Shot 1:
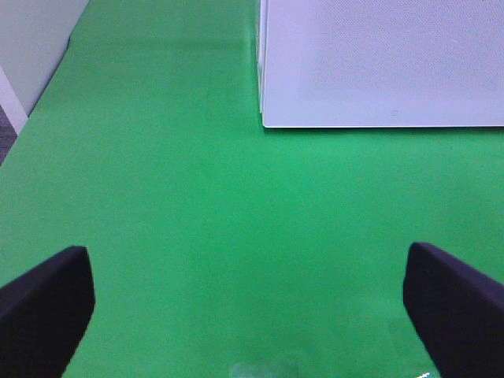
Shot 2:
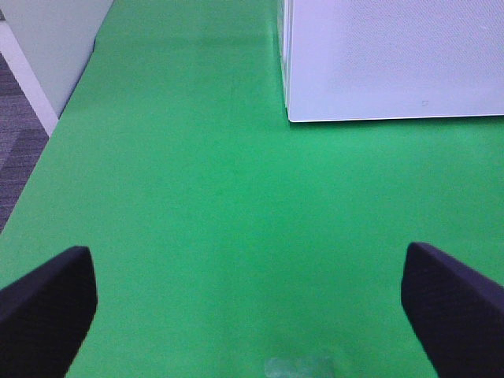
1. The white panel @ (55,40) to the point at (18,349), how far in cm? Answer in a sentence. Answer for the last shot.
The distance of the white panel @ (55,40) from the point at (18,349) is about 67.5 cm.
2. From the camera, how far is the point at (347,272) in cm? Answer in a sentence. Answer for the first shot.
From the lens, the point at (347,272) is about 37.9 cm away.
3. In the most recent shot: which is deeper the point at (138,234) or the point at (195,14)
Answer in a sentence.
Between the point at (138,234) and the point at (195,14), the object deeper in the scene is the point at (195,14).
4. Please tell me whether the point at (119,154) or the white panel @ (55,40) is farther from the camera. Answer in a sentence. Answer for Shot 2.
Of the point at (119,154) and the white panel @ (55,40), the one farther from the camera is the white panel @ (55,40).
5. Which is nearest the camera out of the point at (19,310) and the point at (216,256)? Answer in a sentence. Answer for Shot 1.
In the depth comparison of the point at (19,310) and the point at (216,256), the closer one is the point at (19,310).
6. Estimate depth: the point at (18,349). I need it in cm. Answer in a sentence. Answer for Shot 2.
The point at (18,349) lies at roughly 8.3 cm from the camera.
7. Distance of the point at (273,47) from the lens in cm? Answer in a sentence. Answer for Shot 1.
The picture puts the point at (273,47) at a depth of 42.4 cm.
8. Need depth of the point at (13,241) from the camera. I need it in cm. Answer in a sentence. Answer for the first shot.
Seen from the camera, the point at (13,241) lies at a depth of 41.9 cm.
